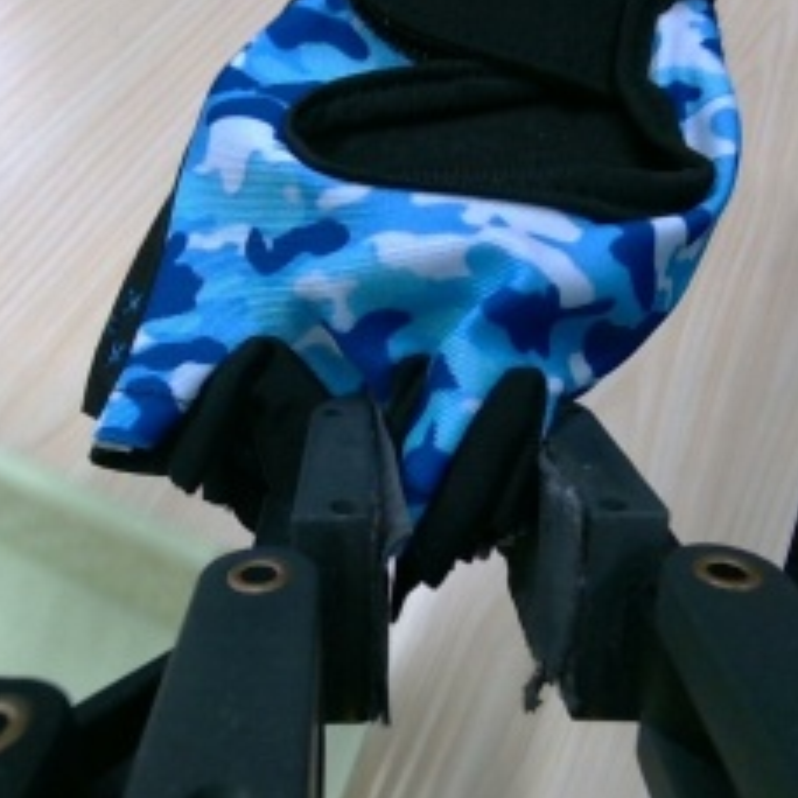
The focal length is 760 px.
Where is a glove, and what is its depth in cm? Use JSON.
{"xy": [453, 183], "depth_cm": 9.0}
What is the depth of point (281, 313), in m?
0.093
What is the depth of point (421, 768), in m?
0.208
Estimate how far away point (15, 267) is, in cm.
33.2
